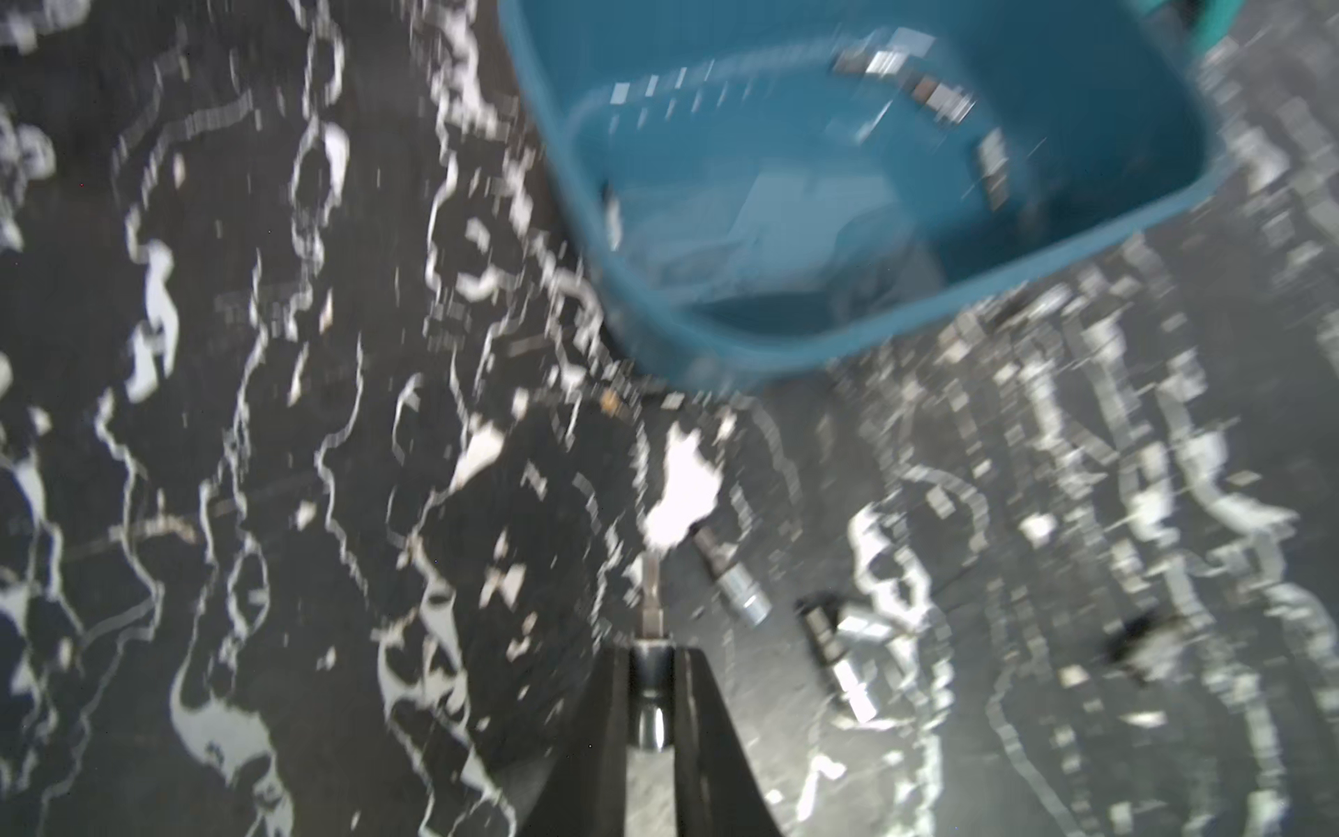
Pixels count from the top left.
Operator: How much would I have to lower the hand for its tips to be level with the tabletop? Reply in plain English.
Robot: The fingertips are 65 mm off the tabletop.
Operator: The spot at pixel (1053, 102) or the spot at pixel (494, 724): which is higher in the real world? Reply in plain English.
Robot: Of the spot at pixel (1053, 102) and the spot at pixel (494, 724), the spot at pixel (1053, 102) is higher.
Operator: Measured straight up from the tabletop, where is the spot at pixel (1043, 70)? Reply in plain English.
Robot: The spot at pixel (1043, 70) is 24 mm above the tabletop.
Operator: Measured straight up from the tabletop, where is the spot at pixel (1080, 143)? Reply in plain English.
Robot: The spot at pixel (1080, 143) is 25 mm above the tabletop.
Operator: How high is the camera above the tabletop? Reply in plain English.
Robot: The lens's height over the tabletop is 169 mm.
